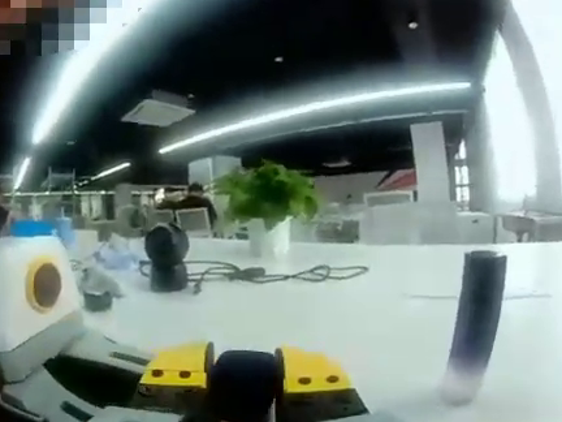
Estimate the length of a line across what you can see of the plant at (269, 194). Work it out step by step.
True size ≈ 29.2 cm
Edges: (227, 206), (313, 183)
Size in pixels = sqrt((313 - 227)^2 + (206 - 183)^2) = 89 px
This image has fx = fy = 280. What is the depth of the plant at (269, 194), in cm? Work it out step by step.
Depth = focal length * true size / size in pixels = 280 * 29.2 / 89 = 91.9 cm
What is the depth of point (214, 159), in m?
5.382
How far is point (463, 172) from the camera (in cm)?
419.2
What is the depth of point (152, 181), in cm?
543.0
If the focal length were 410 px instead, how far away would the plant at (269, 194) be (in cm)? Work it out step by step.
Depth = focal length * true size / size in pixels = 410 * 29.2 / 89 = 134.5 cm
